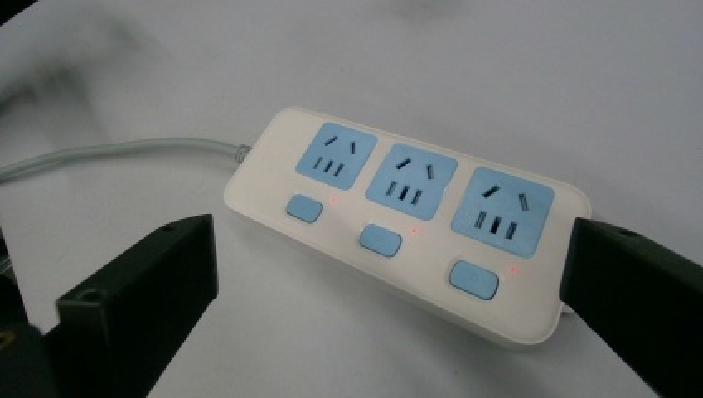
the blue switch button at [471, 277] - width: 11 mm
